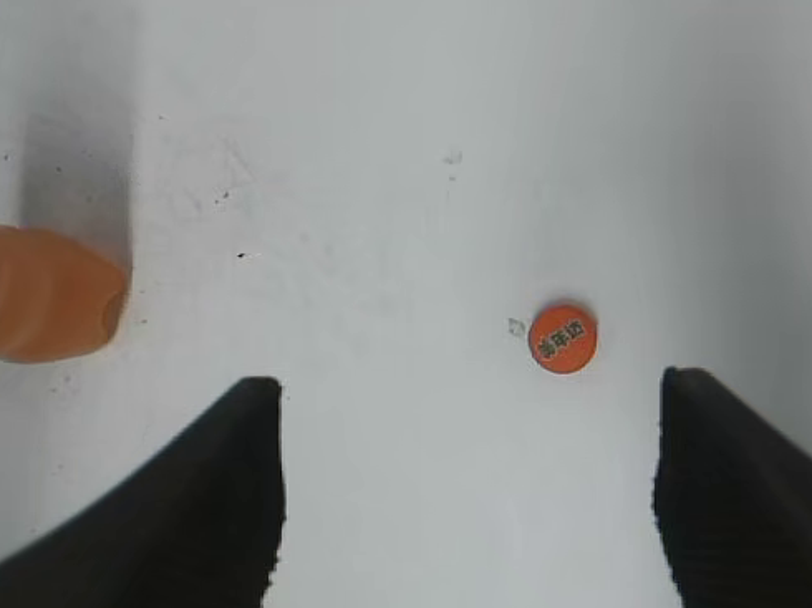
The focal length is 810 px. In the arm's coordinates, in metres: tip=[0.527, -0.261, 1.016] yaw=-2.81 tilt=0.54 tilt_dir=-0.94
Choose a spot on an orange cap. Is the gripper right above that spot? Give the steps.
Orange cap: at (562, 338)
Spot straight below the gripper: (556, 374)
Error right in the image ≈ 0.003 m
Error up in the image ≈ 0.015 m
Image right, in the arm's axes = (cos(yaw), sin(yaw)) = (cos(-2.81), sin(-2.81)) = (-0.946, -0.326)
Image up, in the arm's axes = (-sin(yaw), cos(yaw)) = (0.326, -0.946)
Move = error right × image right + error up × image up = 0.003 × (-0.946, -0.326) + 0.015 × (0.326, -0.946) = (0.002, -0.015) m
Goal = tip + move = (0.527, -0.261) + (0.002, -0.015) = (0.529, -0.276) m
Distance to move = √(0.002² + (-0.015)²) = 0.015 m
Lined up (within 0.02 m)? 0.015 < 0.02, so yes
